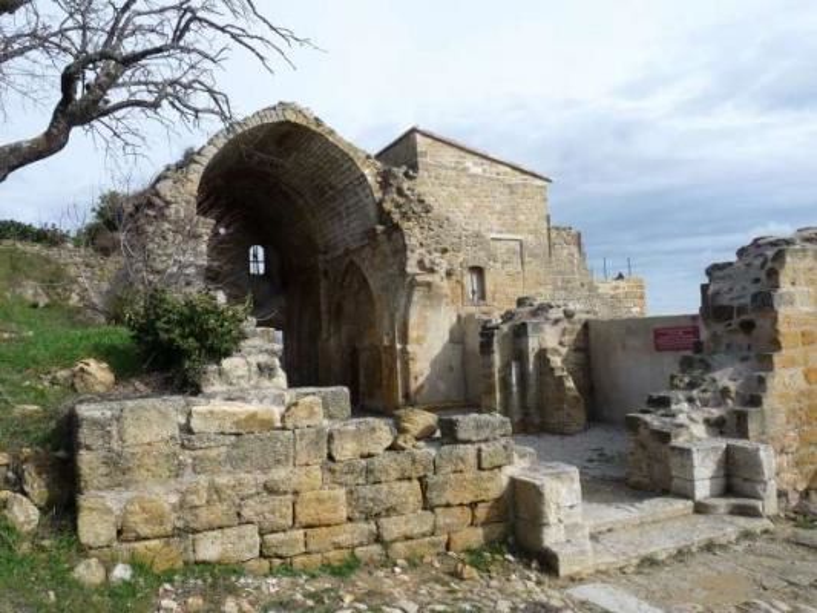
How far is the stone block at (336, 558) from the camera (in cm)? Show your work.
Edges: (322, 558), (351, 556)
Actual size ~ 20.6 cm
Size in the image = sqrt((351 - 322)**2 + (558 - 556)**2) = 29 px
Focal length ~ 680 px
Distance from the camera = focal length * actual size / size in the image = 680 * 20.6 / 29 = 483.0 cm
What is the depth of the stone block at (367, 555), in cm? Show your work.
Edges: (353, 554), (384, 554)
Actual size ~ 22.3 cm
Size in the image = 384 - 353 = 31 px
Distance from the camera = focal length * actual size / size in the image = 680 * 22.3 / 31 = 489.2 cm
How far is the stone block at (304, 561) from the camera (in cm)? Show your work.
Edges: (290, 562), (323, 561)
Actual size ~ 22.6 cm
Size in the image = sqrt((323 - 290)**2 + (562 - 561)**2) = 33 px
Distance from the camera = focal length * actual size / size in the image = 680 * 22.6 / 33 = 465.7 cm
